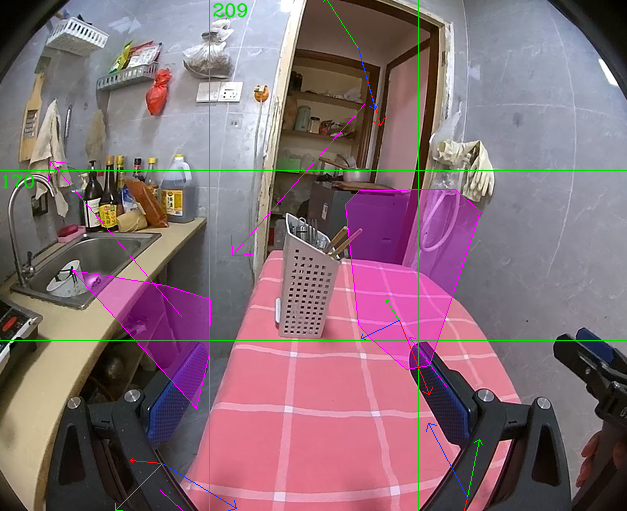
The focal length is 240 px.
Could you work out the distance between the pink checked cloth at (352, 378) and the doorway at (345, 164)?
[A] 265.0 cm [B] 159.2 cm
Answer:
[B] 159.2 cm
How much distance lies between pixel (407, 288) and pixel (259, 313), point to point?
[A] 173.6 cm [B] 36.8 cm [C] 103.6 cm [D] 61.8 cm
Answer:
[B] 36.8 cm
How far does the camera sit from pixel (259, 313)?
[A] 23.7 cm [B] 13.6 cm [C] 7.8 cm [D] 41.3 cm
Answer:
[D] 41.3 cm
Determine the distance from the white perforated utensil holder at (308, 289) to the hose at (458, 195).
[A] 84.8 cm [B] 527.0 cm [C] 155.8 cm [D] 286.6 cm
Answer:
[A] 84.8 cm
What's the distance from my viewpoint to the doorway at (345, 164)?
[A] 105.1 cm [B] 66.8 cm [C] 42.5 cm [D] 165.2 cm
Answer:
[D] 165.2 cm
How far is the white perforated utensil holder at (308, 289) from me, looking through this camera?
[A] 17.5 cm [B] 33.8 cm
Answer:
[B] 33.8 cm
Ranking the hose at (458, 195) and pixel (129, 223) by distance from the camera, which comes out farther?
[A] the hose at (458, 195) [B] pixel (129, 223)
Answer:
[A] the hose at (458, 195)
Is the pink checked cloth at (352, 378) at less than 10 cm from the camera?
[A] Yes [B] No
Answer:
[B] No
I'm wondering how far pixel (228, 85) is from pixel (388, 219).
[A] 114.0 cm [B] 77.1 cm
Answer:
[A] 114.0 cm
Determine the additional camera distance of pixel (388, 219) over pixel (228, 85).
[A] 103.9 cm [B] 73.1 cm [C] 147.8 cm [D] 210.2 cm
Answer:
[B] 73.1 cm
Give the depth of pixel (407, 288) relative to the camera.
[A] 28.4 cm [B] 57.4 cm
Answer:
[B] 57.4 cm
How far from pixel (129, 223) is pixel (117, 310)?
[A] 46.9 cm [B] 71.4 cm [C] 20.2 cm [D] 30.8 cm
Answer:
[A] 46.9 cm
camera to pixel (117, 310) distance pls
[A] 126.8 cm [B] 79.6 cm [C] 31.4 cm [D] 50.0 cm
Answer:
[C] 31.4 cm
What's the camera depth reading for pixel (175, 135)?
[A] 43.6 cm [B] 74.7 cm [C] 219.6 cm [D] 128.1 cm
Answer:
[B] 74.7 cm
